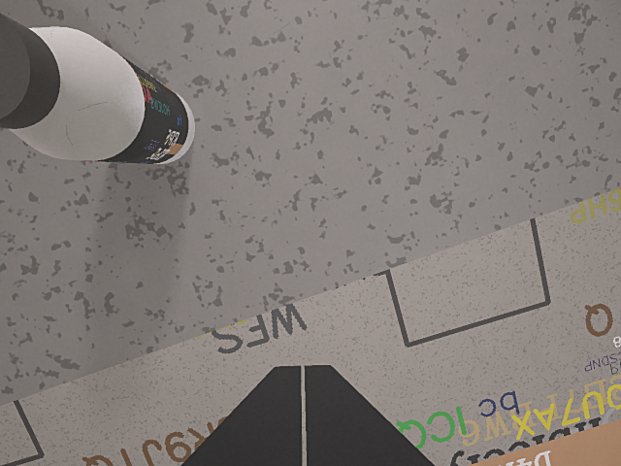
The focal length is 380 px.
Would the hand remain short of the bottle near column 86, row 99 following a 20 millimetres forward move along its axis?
yep

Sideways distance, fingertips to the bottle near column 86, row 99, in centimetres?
From here, 6.9 centimetres left.

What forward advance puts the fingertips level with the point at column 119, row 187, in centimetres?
Still 15.0 centimetres.

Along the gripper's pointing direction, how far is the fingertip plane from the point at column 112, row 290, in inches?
It's 5.8 inches.

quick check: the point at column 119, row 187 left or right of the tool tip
Should be left.

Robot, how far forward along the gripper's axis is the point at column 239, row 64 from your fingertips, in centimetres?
Estimated 15.4 centimetres.

